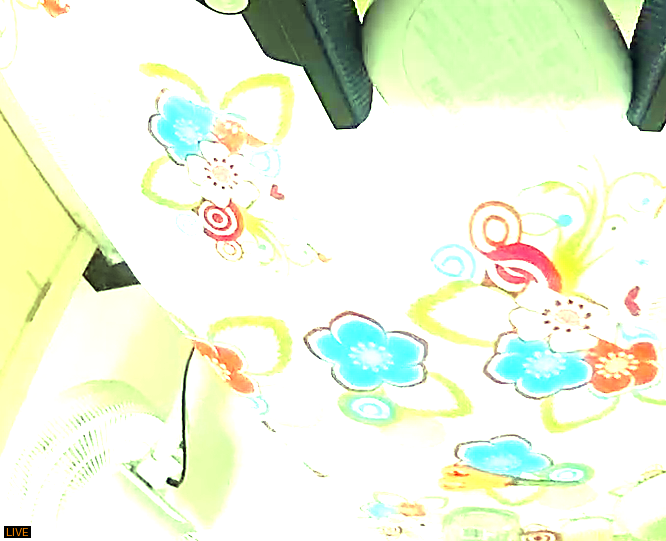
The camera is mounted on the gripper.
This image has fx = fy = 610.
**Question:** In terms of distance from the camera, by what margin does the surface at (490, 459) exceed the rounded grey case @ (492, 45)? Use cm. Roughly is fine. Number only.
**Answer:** 38

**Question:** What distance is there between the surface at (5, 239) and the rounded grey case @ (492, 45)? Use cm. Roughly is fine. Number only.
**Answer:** 138

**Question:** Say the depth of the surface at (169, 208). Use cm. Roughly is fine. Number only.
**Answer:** 33

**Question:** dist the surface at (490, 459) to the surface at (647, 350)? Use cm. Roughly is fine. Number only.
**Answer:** 18

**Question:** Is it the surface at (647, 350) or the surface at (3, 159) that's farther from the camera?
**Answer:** surface at (3, 159)

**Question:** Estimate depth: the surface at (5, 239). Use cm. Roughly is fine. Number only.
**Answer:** 123

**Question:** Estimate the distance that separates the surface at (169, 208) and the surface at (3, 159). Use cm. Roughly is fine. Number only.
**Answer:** 117

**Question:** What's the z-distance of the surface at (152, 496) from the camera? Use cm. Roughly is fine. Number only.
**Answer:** 72

